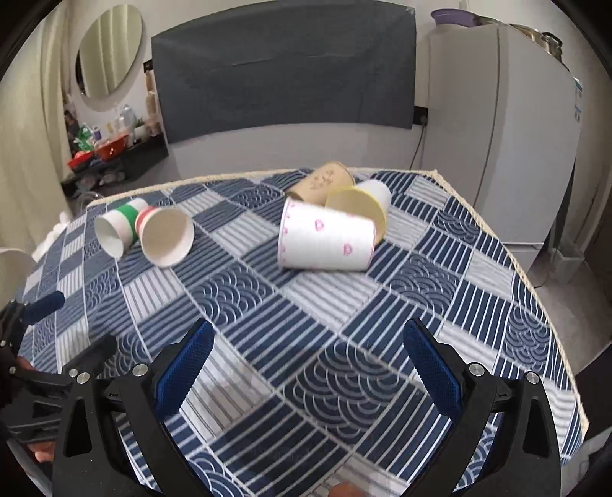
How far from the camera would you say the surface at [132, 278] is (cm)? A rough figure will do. 25cm
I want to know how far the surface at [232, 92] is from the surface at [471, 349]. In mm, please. 1097mm
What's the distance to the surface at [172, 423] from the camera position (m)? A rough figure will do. 0.13m
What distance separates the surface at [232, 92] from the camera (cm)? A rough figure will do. 79cm
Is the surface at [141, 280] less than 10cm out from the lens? No
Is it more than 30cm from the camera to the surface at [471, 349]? No
